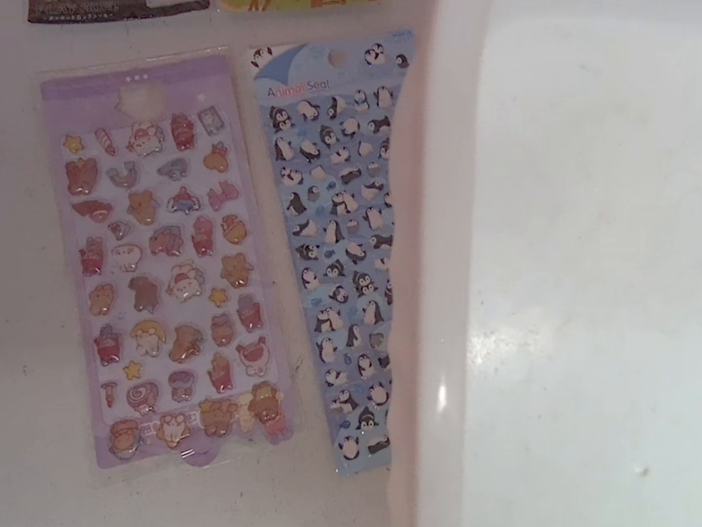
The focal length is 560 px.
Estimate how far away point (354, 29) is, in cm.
32.1
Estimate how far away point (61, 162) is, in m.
0.287
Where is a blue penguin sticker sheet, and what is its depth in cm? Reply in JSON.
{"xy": [327, 87], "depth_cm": 31.3}
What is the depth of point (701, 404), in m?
0.155
